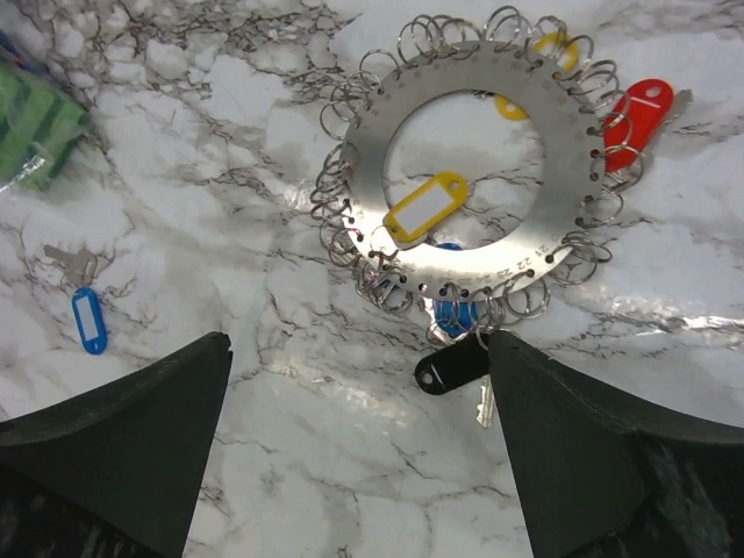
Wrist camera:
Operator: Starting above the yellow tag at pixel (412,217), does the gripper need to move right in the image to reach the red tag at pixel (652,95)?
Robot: yes
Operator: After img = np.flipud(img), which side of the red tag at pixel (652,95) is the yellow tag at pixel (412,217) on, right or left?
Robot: left
